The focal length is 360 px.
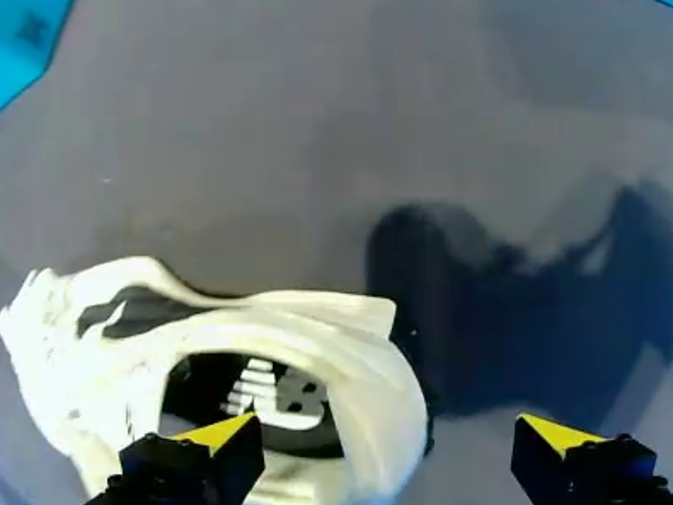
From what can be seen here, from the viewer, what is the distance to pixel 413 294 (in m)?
0.19

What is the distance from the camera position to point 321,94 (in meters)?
0.20

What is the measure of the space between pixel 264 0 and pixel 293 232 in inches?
6.93

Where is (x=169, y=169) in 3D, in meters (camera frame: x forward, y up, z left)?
(0.216, 0.056, 0.111)

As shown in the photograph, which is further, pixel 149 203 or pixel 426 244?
pixel 149 203

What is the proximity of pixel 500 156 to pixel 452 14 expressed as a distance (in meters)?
0.11

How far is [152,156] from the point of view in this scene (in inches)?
8.58

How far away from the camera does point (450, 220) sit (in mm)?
193

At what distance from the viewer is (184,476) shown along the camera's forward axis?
65 millimetres

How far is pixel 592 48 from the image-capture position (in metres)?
0.18

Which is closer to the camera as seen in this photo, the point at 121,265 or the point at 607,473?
the point at 607,473

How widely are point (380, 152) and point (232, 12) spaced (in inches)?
6.35

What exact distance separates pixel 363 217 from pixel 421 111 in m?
0.07

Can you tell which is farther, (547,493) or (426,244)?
(426,244)

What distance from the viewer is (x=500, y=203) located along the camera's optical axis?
18.9 cm

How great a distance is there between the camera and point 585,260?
0.593ft

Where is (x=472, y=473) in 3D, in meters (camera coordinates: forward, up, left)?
(0.186, -0.141, -0.084)

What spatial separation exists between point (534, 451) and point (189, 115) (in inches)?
10.04

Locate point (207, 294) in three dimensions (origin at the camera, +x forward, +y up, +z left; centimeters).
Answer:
(21.0, -2.4, 8.0)

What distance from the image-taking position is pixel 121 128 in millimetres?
223

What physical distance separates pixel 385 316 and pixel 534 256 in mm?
95
